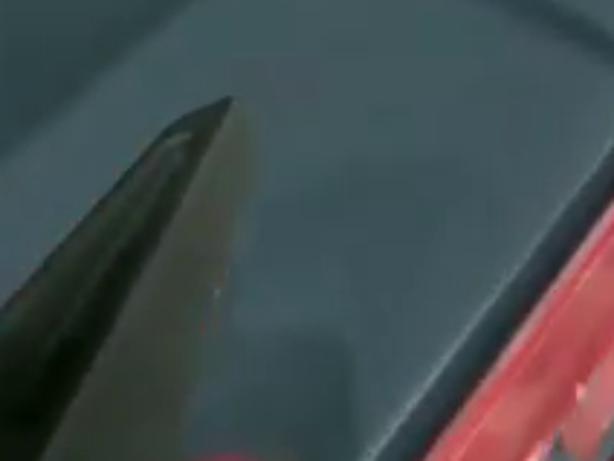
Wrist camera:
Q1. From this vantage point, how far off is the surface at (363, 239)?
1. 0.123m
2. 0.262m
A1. 2

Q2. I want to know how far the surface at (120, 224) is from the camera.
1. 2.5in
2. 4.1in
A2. 2

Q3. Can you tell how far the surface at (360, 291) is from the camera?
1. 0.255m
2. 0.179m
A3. 1

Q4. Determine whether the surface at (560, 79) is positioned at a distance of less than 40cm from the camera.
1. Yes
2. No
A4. 1

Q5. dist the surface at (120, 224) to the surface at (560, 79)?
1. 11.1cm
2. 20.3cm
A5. 2

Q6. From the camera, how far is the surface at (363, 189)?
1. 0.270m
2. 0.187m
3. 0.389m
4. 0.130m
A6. 1

